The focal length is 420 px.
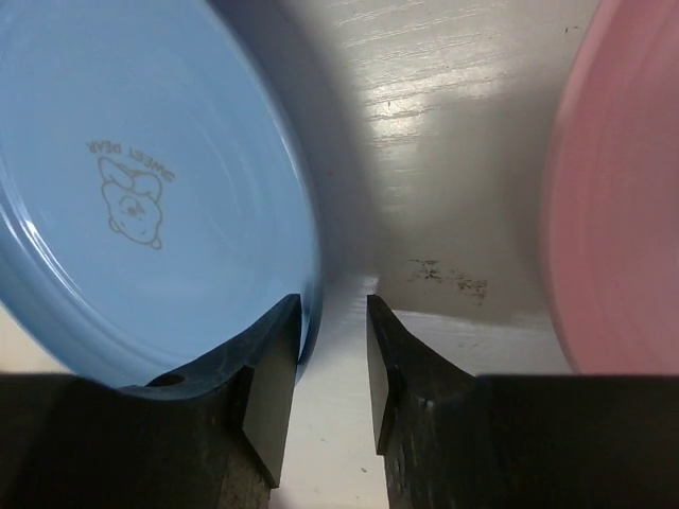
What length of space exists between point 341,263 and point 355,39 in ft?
0.245

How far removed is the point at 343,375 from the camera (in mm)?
178

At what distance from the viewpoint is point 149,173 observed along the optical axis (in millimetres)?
160

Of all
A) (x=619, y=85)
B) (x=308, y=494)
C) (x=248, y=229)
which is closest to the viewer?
(x=619, y=85)

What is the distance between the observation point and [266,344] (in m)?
0.096

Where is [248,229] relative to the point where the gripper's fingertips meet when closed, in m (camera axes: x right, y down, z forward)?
(-0.031, -0.027, 0.003)

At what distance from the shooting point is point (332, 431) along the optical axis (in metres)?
0.195

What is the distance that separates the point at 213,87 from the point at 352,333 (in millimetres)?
102

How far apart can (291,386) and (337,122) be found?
83 millimetres

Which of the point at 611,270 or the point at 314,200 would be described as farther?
the point at 314,200

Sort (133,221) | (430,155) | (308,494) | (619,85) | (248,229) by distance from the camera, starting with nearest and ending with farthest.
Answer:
(619,85), (430,155), (248,229), (133,221), (308,494)

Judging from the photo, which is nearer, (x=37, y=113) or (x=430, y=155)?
(x=430, y=155)

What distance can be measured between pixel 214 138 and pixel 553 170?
10.7 centimetres

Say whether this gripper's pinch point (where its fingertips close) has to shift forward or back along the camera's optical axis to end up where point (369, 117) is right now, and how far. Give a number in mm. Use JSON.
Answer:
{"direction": "back", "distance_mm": 21}

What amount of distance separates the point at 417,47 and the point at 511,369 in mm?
110

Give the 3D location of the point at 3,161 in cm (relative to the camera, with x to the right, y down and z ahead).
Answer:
(-16.1, -4.2, 19.2)

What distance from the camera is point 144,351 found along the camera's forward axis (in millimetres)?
206

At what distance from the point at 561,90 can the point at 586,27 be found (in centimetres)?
1.5

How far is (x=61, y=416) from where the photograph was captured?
32 millimetres

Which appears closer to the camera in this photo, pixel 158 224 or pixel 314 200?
pixel 314 200

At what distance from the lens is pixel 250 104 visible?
13.1cm

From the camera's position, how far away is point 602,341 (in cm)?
12.6

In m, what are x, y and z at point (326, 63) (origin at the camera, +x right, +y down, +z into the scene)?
(-0.007, -0.057, 0.126)

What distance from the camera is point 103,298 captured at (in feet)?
0.670

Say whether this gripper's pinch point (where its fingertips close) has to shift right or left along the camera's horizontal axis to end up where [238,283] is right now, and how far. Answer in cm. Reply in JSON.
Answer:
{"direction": "left", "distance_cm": 3.8}

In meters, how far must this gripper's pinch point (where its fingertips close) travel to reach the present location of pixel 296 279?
0.016

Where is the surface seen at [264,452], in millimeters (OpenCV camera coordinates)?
(-17, 41, 85)
